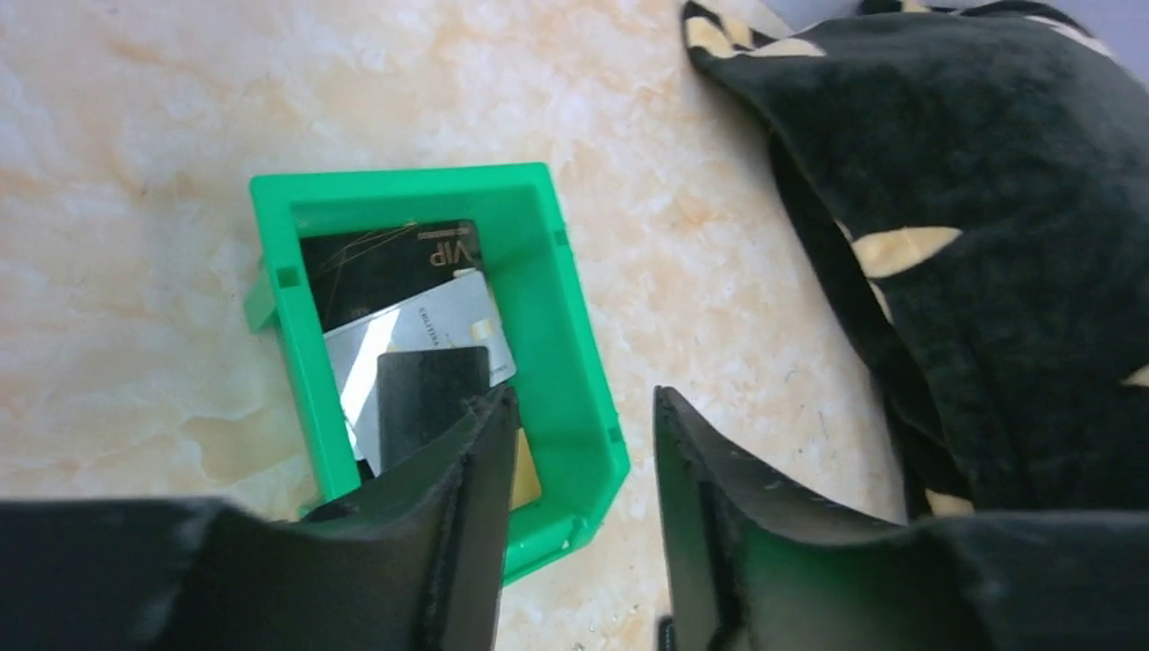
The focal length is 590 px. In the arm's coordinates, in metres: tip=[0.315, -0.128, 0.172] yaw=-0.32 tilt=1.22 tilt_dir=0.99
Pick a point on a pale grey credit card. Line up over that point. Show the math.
Pale grey credit card: at (449, 318)
Spot straight below the gripper: (392, 440)
Offset right in the image ≈ 0.010 m
Offset up in the image ≈ 0.053 m
Image right, in the arm's axes = (cos(yaw), sin(yaw)) = (cos(-0.32), sin(-0.32)) = (0.949, -0.315)
Image up, in the arm's axes = (-sin(yaw), cos(yaw)) = (0.315, 0.949)
Move = offset right × image right + offset up × image up = 0.010 × (0.949, -0.315) + 0.053 × (0.315, 0.949) = (0.026, 0.047) m
Goal = tip + move = (0.315, -0.128) + (0.026, 0.047) = (0.341, -0.081) m
Distance to move = √(0.026² + 0.047²) = 0.054 m
Lined up before the move (within 0.02 m)? 0.054 ≥ 0.02, so no
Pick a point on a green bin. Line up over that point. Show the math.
Green bin: at (500, 195)
Spot straight below the gripper: (392, 440)
Offset right in the image ≈ 0.015 m
Offset up in the image ≈ 0.100 m
Image right, in the arm's axes = (cos(yaw), sin(yaw)) = (cos(-0.32), sin(-0.32)) = (0.949, -0.315)
Image up, in the arm's axes = (-sin(yaw), cos(yaw)) = (0.315, 0.949)
Move = offset right × image right + offset up × image up = 0.015 × (0.949, -0.315) + 0.100 × (0.315, 0.949) = (0.046, 0.090) m
Goal = tip + move = (0.315, -0.128) + (0.046, 0.090) = (0.361, -0.038) m
Distance to move = √(0.046² + 0.090²) = 0.101 m
Lined up before the move (within 0.02 m)? 0.101 ≥ 0.02, so no
